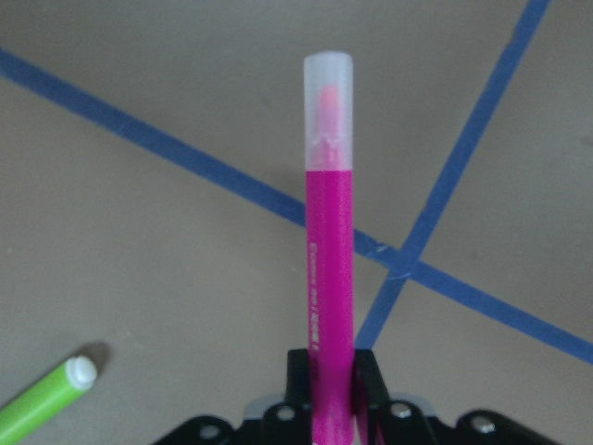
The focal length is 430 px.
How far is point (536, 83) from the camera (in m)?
0.20
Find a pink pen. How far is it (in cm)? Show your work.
Pixel: (328, 69)
Edges: (308, 248), (352, 248)
Span in the image = 352 − 308 = 44 px
Physical span ≈ 1.5 cm
Distance = focal length × physical span ÷ span in the image = 430 × 1.5 ÷ 44 = 14.7 cm
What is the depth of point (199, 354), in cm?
19.1
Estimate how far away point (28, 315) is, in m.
0.18
